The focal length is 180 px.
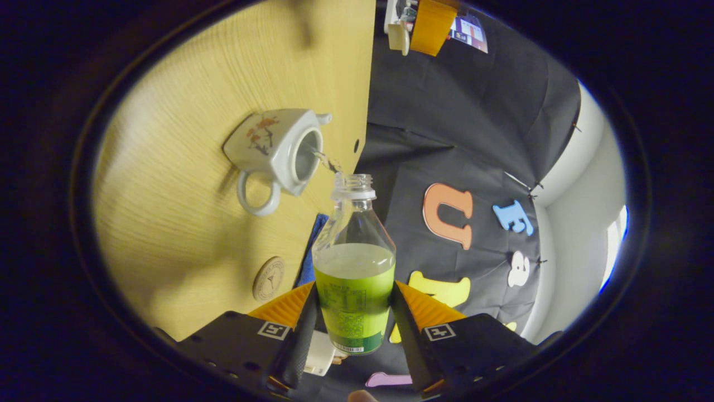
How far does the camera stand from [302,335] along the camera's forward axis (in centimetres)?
6.6

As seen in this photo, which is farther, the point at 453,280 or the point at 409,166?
the point at 409,166

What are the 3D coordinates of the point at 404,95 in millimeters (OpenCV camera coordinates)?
(235, -645, 737)

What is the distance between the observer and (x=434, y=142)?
0.936m

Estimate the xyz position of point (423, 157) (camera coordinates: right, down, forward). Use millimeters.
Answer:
(346, -289, 875)

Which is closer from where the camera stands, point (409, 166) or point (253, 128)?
point (253, 128)

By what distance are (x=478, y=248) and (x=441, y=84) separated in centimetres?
103.1

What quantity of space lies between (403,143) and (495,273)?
0.941 meters

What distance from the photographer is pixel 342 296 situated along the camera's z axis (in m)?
0.101

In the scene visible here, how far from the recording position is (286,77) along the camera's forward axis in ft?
0.461

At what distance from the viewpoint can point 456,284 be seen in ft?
1.943

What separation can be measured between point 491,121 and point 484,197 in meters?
0.534

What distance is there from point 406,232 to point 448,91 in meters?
0.922

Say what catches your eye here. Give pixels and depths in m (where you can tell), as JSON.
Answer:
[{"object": "round brown coaster", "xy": [269, 278]}, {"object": "clear water bottle", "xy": [354, 268]}, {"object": "small white teapot", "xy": [273, 150], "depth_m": 0.089}]

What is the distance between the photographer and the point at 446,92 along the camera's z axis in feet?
2.357

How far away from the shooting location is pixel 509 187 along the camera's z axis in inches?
37.03

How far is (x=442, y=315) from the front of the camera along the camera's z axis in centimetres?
7.7

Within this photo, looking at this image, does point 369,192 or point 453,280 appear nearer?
point 369,192
